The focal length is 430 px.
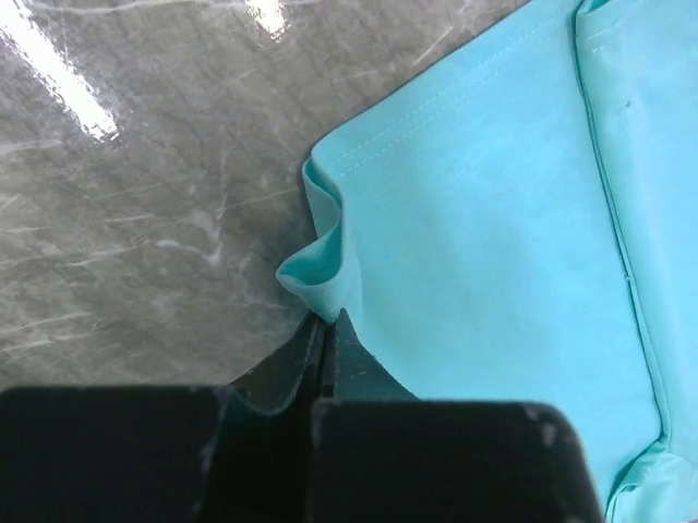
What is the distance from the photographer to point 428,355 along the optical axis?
23.5 cm

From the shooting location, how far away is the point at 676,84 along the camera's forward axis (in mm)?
207

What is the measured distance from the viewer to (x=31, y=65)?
0.128 m

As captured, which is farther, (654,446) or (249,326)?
(654,446)

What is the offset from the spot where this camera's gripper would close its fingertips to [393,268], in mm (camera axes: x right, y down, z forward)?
(27, -16, 53)

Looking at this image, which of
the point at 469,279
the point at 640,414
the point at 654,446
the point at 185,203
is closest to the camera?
the point at 185,203

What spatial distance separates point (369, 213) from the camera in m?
0.185

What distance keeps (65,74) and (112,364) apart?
0.113 m

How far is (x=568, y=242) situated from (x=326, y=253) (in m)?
0.149

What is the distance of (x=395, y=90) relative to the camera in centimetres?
16.6

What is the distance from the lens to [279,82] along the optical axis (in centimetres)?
15.2

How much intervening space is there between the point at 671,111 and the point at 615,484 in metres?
0.330

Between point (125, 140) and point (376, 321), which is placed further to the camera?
point (376, 321)

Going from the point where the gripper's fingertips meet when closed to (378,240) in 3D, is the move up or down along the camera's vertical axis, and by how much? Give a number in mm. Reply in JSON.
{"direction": "up", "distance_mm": 28}

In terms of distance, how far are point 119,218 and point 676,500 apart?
57.5cm

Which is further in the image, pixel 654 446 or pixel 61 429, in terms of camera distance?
pixel 654 446

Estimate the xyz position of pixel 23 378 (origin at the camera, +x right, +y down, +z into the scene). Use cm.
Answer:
(-13.0, 4.6, 17.0)

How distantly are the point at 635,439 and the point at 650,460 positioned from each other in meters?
0.046

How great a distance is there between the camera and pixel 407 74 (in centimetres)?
16.4

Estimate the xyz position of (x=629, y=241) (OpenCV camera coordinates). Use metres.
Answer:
(0.164, -0.013, 0.245)

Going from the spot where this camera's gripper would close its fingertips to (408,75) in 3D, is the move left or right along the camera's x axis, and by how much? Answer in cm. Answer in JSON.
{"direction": "right", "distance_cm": 3.0}

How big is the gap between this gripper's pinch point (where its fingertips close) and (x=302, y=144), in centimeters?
6.6

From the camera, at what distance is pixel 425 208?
0.634 feet

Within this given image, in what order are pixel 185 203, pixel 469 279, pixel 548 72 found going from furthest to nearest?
pixel 469 279 → pixel 548 72 → pixel 185 203

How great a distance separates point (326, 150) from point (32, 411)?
14.7 centimetres

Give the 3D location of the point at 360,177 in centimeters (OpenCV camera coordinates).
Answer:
(0.5, -3.6, 17.7)

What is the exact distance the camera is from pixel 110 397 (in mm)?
34
